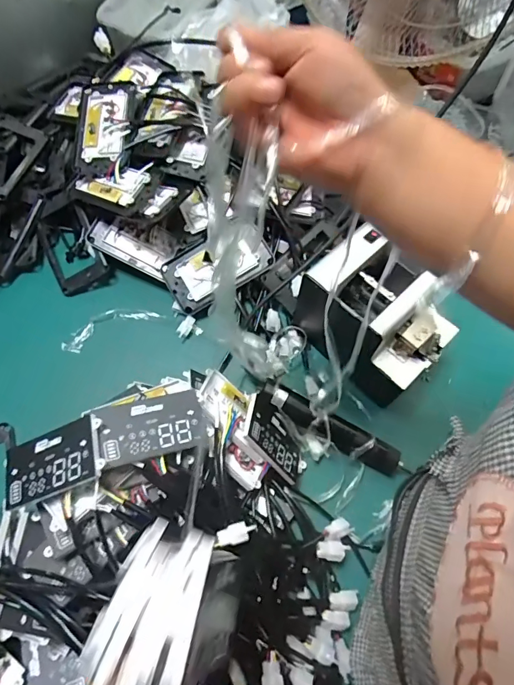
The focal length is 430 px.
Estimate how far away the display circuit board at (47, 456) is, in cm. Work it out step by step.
Edges: (97, 419), (7, 510)
True span: about 12.3 cm
Apparent span = sqrt((97 - 7)^2 + (510 - 419)^2) = 128 px
Distance from the camera = focal length * true span / apparent span = 430 * 12.3 / 128 = 41.3 cm
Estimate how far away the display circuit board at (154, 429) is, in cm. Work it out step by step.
Edges: (98, 439), (204, 416)
True span: about 11.0 cm
Apparent span = sqrt((204 - 98)^2 + (439 - 416)^2) = 108 px
Distance from the camera = focal length * true span / apparent span = 430 * 11.0 / 108 = 43.8 cm
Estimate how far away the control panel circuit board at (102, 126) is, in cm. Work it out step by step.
Edges: (111, 85), (97, 177)
True span: about 14.5 cm
Apparent span = sqrt((111 - 97)^2 + (177 - 85)^2) = 93 px
Distance from the camera = focal length * true span / apparent span = 430 * 14.5 / 93 = 67.0 cm
